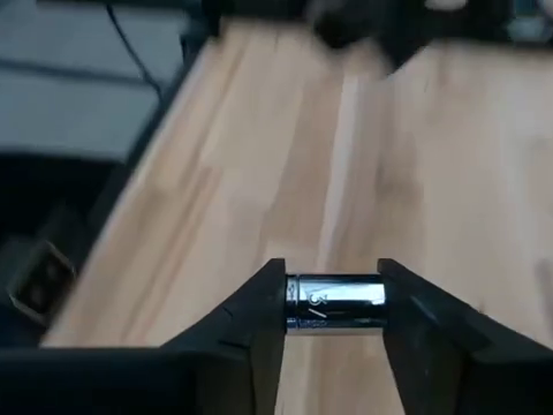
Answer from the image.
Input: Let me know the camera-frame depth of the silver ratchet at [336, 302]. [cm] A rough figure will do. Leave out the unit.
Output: 9
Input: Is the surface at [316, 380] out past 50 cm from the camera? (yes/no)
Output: no
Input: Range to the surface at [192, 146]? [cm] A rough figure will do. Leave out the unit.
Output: 38
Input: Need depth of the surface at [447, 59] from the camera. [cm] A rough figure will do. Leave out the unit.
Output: 47
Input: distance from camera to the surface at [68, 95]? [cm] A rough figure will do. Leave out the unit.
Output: 173
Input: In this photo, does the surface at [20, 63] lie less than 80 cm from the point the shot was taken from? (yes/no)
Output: no
